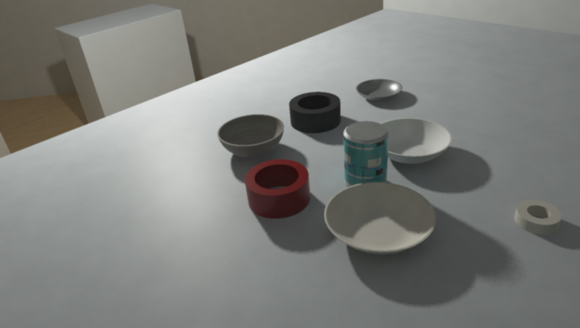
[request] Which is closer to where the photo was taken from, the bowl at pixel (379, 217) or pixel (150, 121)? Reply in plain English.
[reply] Pretty sure it's the bowl at pixel (379, 217).
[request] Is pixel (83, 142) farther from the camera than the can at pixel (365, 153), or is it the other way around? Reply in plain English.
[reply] Pixel (83, 142) sits farther back.
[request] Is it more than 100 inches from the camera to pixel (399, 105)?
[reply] Nope.
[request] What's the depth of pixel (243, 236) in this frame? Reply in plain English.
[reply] It's roughly 28.1 inches from the lens.
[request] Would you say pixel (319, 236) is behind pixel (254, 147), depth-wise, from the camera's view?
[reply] Nope.
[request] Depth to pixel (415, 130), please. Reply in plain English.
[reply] 36.0 inches.
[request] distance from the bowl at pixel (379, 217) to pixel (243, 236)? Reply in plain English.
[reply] Around 8.6 inches.
